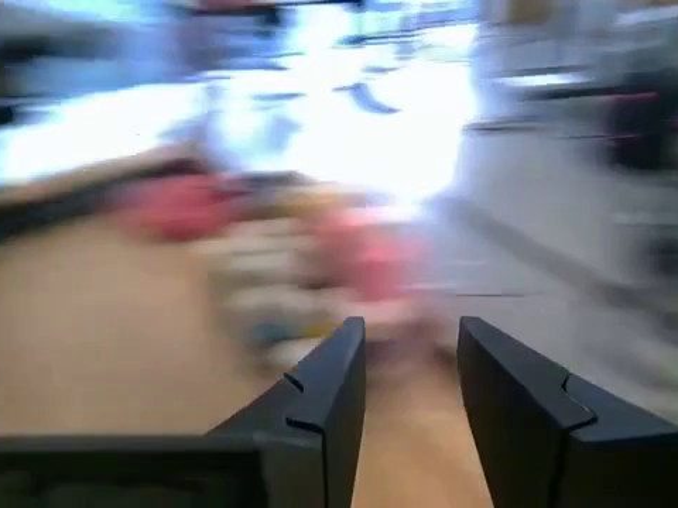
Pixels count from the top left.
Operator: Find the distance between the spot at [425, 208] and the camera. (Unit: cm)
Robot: About 224.7 cm
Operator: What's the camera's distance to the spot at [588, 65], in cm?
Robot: About 279.7 cm
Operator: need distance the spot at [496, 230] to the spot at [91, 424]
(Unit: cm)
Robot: About 195.1 cm
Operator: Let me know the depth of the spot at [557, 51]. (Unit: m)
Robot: About 3.002 m
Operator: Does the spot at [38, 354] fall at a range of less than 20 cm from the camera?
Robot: No
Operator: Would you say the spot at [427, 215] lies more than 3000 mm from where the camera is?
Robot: No
